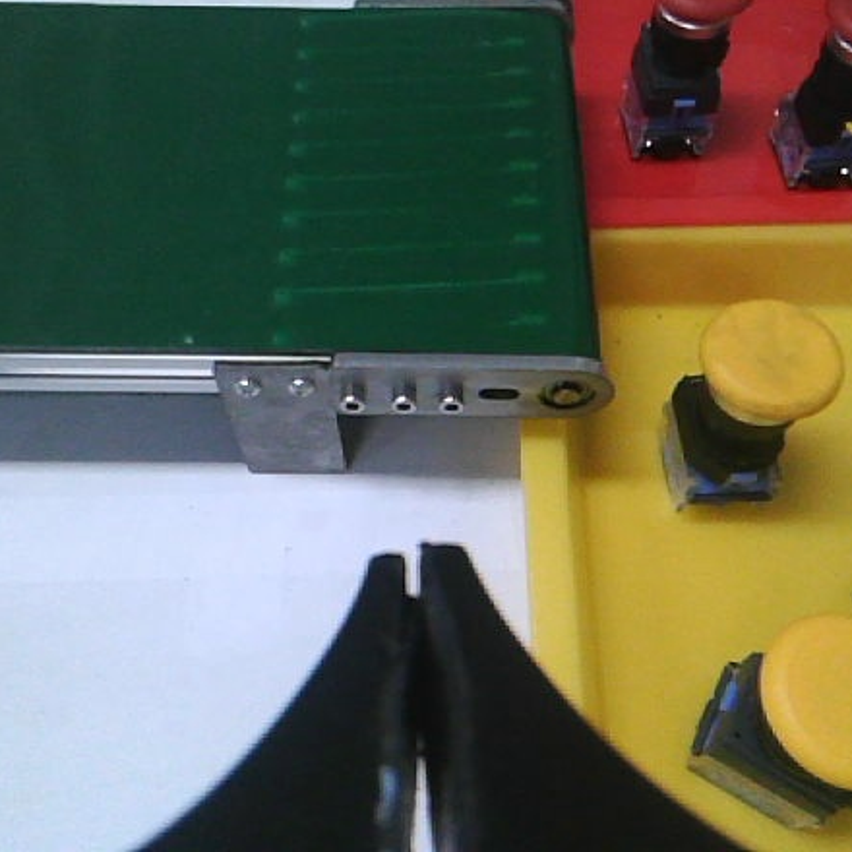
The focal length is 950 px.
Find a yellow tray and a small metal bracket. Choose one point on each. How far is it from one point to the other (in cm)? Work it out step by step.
Yellow tray: at (655, 595), depth ≈ 30.3 cm
Small metal bracket: at (281, 407), depth ≈ 28.8 cm
Difference in the image plane ≈ 13.1 cm
Depth difference = 30.3 − 28.8 = 1.5 cm
Straight-line distance = √(difference in the image plane² + depth difference²) = √(13.1² + 1.5²) = 13.2 cm
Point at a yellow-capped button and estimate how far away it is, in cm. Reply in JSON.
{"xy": [849, 701], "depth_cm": 21.3}
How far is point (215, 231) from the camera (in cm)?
29.4
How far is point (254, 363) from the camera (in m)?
0.271
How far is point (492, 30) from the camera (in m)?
0.342
